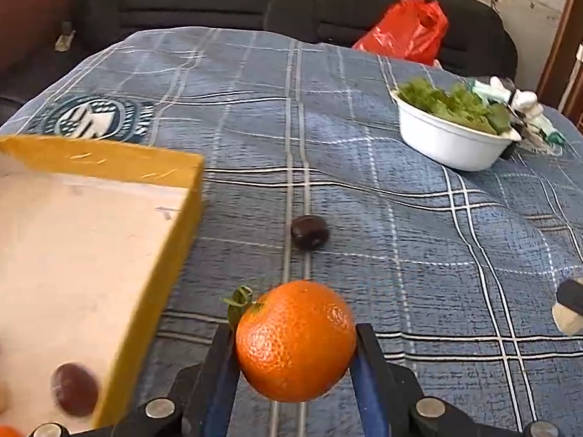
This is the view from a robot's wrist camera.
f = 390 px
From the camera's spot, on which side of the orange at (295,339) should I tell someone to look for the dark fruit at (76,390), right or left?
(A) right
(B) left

B

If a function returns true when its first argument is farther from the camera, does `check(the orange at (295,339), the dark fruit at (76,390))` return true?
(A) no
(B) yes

A

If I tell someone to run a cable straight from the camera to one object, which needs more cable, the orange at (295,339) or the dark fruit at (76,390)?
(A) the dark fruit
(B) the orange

A

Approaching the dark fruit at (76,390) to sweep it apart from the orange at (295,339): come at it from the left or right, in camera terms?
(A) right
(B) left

A

